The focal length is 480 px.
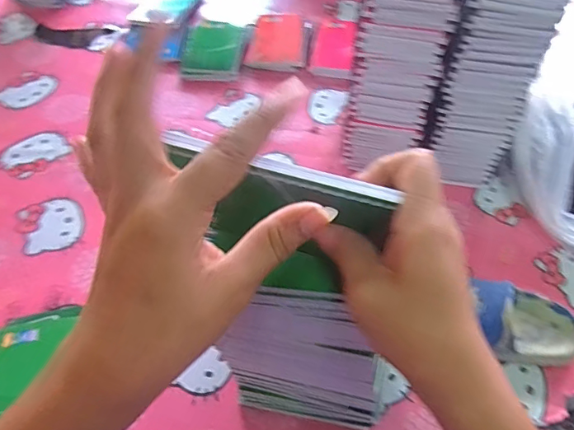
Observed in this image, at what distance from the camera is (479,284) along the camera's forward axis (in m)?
0.50

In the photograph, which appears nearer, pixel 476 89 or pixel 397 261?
pixel 397 261

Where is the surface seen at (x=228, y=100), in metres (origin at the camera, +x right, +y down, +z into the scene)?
(-0.088, -0.178, 0.751)

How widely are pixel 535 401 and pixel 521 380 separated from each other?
0.02m

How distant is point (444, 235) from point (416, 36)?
1.054 ft

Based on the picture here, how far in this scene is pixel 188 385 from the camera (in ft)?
1.68

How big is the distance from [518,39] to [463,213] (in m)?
0.23

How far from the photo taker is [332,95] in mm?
743

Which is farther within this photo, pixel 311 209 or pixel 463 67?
pixel 463 67

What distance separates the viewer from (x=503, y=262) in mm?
570

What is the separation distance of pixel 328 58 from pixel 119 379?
686 mm

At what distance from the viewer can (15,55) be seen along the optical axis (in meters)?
0.83

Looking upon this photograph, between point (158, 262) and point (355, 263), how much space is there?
0.10 meters

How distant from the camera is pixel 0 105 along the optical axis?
753mm

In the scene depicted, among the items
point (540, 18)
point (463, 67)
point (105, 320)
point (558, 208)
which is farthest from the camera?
point (558, 208)

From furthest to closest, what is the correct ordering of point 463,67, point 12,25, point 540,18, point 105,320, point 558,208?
point 12,25
point 558,208
point 463,67
point 540,18
point 105,320

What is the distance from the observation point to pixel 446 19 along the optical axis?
45.4cm

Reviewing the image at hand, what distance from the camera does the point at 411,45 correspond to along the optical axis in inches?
18.99

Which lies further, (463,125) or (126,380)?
(463,125)

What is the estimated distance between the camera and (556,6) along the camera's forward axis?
41.4cm

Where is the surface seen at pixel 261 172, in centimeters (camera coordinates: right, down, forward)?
(-1.2, -2.2, 24.7)

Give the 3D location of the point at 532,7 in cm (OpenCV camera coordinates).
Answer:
(23.0, -19.5, 42.1)

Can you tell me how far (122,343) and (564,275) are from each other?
1.720 ft
